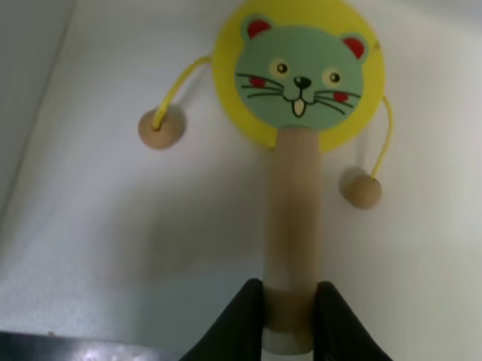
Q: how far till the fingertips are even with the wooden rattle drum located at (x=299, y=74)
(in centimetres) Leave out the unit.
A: 3.2
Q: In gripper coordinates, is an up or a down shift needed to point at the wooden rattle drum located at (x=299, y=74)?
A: up
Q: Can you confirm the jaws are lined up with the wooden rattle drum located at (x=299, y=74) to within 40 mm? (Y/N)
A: N
